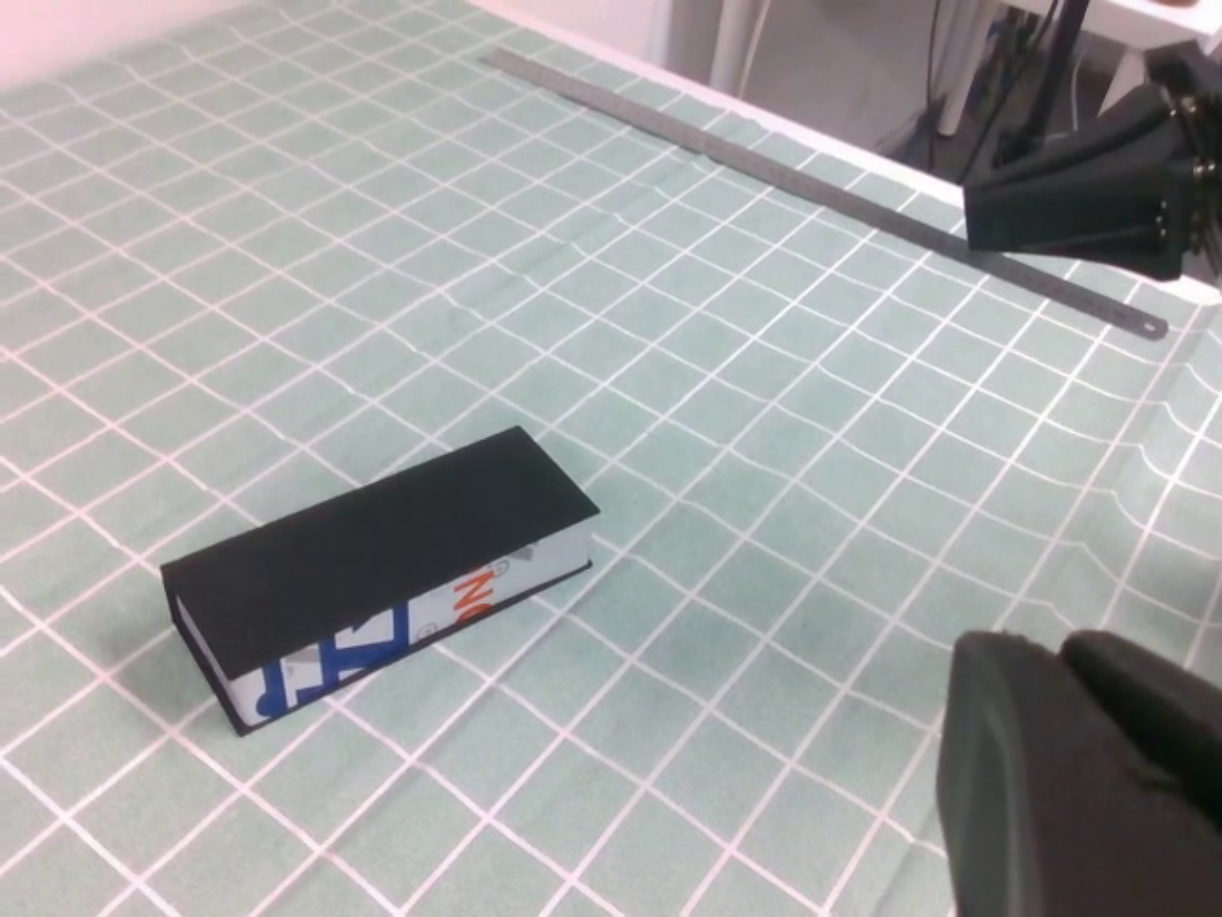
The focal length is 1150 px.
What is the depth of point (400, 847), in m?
0.420
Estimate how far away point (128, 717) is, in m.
0.447
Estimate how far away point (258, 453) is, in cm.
55.7
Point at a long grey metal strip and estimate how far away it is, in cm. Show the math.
Location: (762, 161)
Edge pixels: (488, 53), (1165, 335)
Size in pixels = sqrt((1165 - 488)^2 + (335 - 53)^2) = 733 px
Real size ≈ 52.2 cm
Depth = focal length * real size / size in pixels = 1150 * 52.2 / 733 = 81.9 cm
